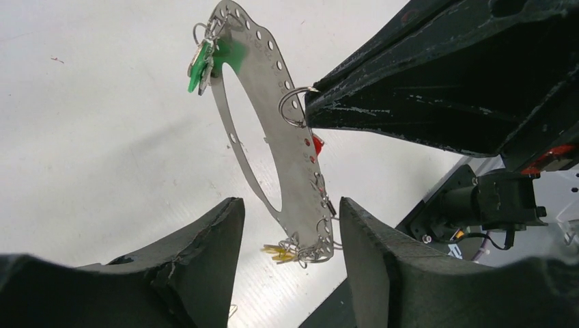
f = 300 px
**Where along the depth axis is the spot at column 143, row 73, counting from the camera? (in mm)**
361

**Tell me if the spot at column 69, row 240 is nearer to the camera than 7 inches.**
no

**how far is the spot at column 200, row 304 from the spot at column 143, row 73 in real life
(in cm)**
35.2

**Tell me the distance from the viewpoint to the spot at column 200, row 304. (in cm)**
8.6

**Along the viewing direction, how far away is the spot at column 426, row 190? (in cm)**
49.3

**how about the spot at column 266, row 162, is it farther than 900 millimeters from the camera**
no

